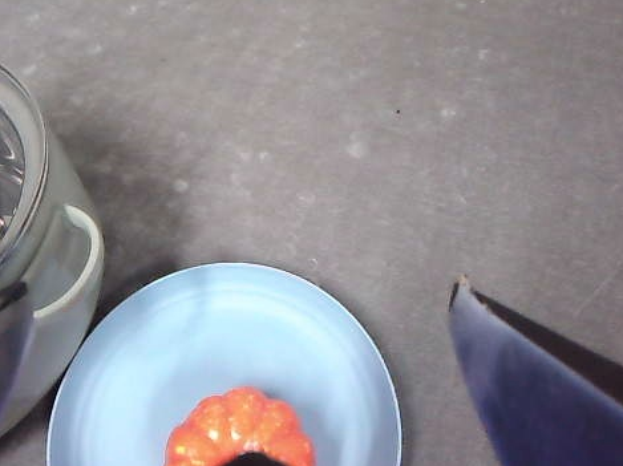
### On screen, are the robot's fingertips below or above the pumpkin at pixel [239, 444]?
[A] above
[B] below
A

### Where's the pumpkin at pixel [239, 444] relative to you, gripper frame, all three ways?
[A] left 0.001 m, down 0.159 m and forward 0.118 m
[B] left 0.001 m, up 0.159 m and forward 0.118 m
A

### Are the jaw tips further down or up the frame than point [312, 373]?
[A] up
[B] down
A

